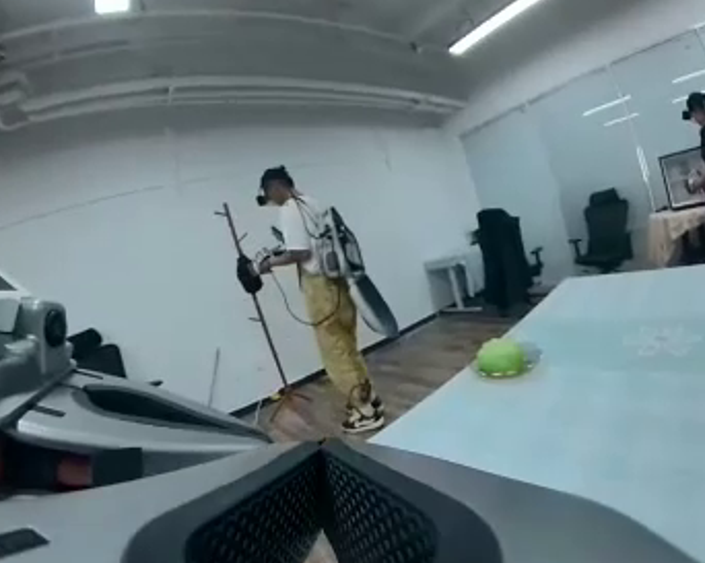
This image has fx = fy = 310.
Find which of the surface at (x=471, y=217) and the surface at (x=293, y=401) lies farther from the camera. -> The surface at (x=471, y=217).
So how much further back is the surface at (x=605, y=188) than the surface at (x=145, y=287), then, in m? -> 0.72 meters.
1.4 meters — is the surface at (x=553, y=190) closer than that to the camera? -> No.
Depth to the surface at (x=516, y=155), please. [m] -> 3.68 meters.
Give me the range from the camera to the surface at (x=481, y=155). [m] -> 4.07 meters.
